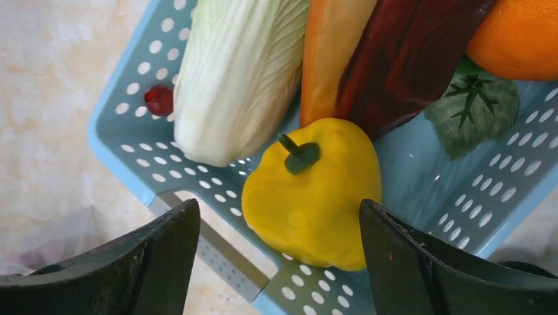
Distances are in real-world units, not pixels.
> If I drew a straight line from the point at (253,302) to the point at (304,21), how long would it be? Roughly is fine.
14 centimetres
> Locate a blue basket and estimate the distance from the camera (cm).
(452,211), 19 centimetres
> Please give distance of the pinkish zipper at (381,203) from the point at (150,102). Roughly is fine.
I can't spot any pinkish zipper.
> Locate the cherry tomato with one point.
(159,100)
